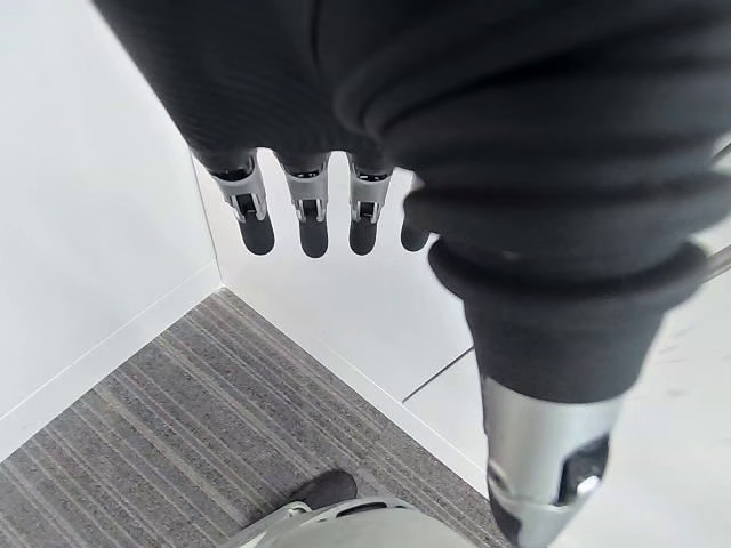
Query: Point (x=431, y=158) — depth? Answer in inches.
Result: about 2.4 inches
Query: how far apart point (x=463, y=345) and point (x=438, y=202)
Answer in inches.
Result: about 12.6 inches
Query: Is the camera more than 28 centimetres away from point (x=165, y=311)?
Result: yes
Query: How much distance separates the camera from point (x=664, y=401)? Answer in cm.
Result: about 23.2 centimetres
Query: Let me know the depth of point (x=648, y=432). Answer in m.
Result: about 0.261 metres
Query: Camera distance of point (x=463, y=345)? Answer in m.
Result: about 0.364 metres
